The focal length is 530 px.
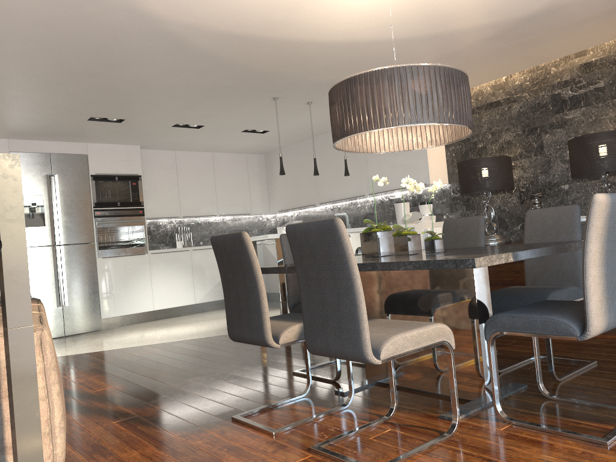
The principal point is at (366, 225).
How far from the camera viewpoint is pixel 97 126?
6.28 metres

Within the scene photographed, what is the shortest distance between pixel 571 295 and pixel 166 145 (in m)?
6.41

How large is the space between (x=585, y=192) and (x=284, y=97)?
3.32m

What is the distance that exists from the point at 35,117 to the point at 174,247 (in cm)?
312

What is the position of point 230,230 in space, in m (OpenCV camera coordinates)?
(-2.30, 0.08, 9.00)

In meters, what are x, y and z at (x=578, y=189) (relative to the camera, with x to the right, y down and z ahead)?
(2.18, -0.38, 5.44)

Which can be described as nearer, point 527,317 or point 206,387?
point 527,317

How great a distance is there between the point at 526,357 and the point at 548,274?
594mm

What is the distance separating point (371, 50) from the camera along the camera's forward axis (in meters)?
4.59

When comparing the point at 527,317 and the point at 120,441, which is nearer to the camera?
the point at 527,317

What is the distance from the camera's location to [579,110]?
5.39 metres

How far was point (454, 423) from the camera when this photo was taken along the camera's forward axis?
89.9 inches

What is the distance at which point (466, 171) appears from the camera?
570 cm

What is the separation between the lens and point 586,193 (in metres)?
5.38

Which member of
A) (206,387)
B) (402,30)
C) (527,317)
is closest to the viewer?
(527,317)

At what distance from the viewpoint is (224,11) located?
3.59 metres

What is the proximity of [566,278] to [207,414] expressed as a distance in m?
2.24

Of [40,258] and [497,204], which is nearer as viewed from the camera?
[497,204]

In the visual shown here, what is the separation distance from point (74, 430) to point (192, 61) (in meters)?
2.97

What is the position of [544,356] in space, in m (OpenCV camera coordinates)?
(1.14, 0.84, 3.40)

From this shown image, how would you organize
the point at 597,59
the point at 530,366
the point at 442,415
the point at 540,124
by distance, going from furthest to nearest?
the point at 540,124 → the point at 597,59 → the point at 530,366 → the point at 442,415

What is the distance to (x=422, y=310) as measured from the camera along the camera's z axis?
9.44 ft

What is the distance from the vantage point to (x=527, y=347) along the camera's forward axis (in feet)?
12.3
